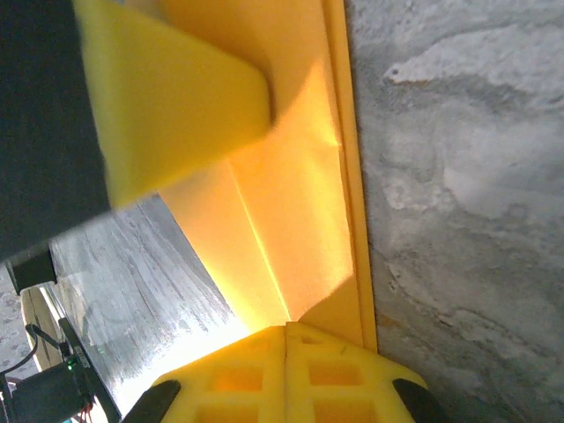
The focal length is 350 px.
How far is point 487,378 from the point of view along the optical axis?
0.191 feet

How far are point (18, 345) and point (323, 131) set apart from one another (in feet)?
2.597

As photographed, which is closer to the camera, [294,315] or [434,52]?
[434,52]

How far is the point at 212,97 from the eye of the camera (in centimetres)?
6.8

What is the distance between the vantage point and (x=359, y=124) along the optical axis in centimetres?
6.6

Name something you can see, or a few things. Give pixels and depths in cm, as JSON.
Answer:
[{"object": "paper", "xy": [300, 203], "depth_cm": 7.9}]

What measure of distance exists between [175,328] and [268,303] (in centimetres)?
8.4

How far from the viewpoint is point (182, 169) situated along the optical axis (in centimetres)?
6.6

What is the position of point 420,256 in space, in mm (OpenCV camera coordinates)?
(25, 8, 62)

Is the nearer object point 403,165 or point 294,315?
point 403,165

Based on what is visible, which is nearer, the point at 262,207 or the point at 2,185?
the point at 2,185

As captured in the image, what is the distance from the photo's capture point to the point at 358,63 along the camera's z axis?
63 mm

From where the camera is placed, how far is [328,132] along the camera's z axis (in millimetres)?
69

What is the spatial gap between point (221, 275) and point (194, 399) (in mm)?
60

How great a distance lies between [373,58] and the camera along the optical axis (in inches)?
2.39

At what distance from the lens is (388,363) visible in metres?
0.069

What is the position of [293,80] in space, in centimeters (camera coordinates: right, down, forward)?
(0.2, -2.8, 7.3)

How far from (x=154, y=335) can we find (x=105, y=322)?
120mm
